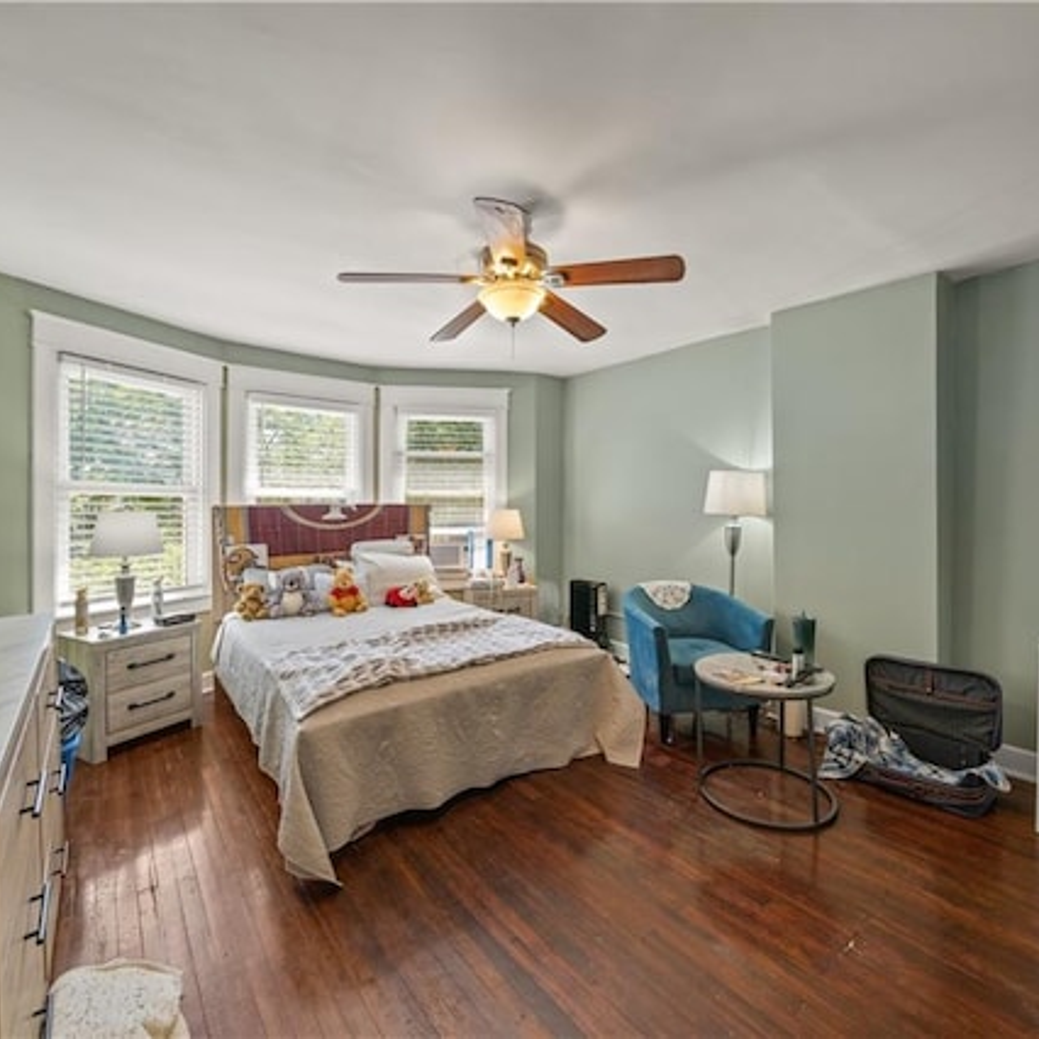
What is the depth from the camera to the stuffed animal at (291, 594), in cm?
385.9
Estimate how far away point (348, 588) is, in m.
3.924
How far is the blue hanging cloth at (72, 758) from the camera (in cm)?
233.6
